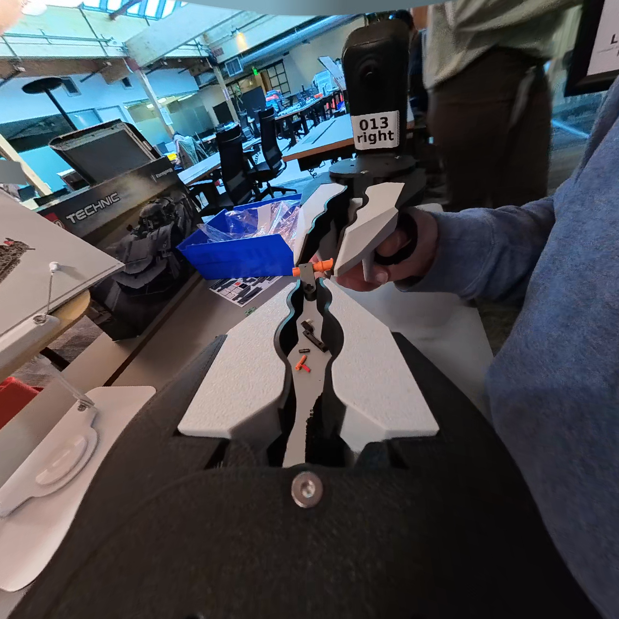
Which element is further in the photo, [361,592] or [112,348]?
[112,348]

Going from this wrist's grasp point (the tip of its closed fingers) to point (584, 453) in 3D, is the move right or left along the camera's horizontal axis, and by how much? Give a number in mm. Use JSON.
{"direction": "right", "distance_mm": 161}

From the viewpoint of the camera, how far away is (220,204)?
8.043 feet

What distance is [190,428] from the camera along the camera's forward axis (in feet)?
0.209

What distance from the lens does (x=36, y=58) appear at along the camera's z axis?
175.14 inches

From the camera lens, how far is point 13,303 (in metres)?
0.294

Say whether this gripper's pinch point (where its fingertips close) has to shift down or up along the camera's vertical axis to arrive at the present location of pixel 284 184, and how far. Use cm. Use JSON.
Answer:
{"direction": "up", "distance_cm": 183.2}

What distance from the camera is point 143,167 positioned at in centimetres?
58.8

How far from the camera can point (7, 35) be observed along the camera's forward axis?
4034 millimetres

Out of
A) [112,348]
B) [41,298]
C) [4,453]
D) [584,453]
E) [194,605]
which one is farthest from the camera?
[112,348]

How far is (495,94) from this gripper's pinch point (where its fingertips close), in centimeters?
108.1

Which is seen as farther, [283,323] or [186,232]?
[186,232]

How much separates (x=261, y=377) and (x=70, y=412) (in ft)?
1.732

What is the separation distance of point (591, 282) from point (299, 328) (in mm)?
327

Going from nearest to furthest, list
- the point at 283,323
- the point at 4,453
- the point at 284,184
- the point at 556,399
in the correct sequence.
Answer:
the point at 283,323 → the point at 556,399 → the point at 4,453 → the point at 284,184

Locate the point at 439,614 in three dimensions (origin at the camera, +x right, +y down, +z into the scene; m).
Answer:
(0.018, 0.043, 0.036)

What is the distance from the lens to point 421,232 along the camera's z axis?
257 millimetres

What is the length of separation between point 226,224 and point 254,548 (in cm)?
76.8

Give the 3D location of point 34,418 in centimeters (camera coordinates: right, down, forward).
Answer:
(-46.6, 18.6, 44.0)

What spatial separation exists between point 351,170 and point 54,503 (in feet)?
1.618

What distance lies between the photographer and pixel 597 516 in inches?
5.57

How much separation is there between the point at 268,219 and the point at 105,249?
1.128ft

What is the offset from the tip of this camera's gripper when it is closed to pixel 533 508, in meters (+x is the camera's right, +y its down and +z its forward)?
(0.043, 0.054, -0.102)

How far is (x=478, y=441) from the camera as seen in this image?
0.061 meters

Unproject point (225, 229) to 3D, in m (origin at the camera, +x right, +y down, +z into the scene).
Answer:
(-0.232, -0.224, 0.722)

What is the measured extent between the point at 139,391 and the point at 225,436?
44.2cm

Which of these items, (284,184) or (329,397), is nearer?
(329,397)
